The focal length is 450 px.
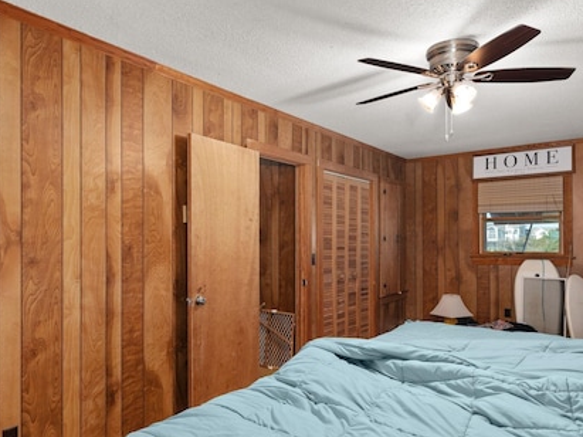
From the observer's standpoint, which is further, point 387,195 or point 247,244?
point 387,195

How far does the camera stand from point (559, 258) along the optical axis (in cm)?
480

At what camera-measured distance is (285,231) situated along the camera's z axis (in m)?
4.43

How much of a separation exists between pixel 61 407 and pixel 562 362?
2542 millimetres

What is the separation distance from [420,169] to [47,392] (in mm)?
4722

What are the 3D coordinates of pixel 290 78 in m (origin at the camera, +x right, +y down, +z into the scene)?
(-0.01, -0.91, 3.02)

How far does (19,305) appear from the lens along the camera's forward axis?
2.12 m

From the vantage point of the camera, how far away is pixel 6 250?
2.09m

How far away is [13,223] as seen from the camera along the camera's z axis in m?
2.12

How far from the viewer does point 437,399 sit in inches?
67.9

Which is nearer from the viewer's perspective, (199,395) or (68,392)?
(68,392)

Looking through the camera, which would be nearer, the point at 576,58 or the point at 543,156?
the point at 576,58

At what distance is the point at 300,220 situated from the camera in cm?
405

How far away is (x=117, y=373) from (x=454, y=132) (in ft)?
11.9

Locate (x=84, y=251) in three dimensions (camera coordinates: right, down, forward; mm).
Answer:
(-1117, 181, 2405)

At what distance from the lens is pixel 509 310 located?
5043mm

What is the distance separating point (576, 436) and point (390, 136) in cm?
351

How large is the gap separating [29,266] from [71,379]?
25.3 inches

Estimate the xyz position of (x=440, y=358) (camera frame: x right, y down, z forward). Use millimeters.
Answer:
(695, 657, 2125)

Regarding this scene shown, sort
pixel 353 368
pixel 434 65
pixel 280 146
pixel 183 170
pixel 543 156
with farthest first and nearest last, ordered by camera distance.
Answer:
pixel 543 156, pixel 280 146, pixel 183 170, pixel 434 65, pixel 353 368

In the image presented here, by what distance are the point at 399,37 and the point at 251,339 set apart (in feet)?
7.13

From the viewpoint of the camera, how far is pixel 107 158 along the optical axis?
2539mm

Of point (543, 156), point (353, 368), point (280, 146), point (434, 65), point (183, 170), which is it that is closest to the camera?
point (353, 368)
